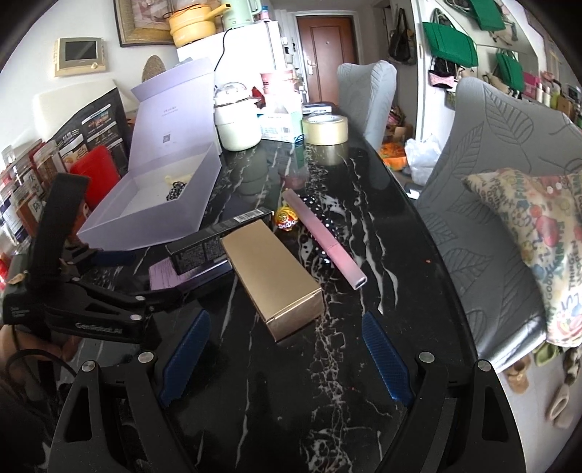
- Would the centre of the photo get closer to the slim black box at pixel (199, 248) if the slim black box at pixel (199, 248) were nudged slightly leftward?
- No.
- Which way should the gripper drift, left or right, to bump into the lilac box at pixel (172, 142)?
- Left.
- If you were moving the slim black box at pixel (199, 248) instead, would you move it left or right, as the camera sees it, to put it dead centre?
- Right.
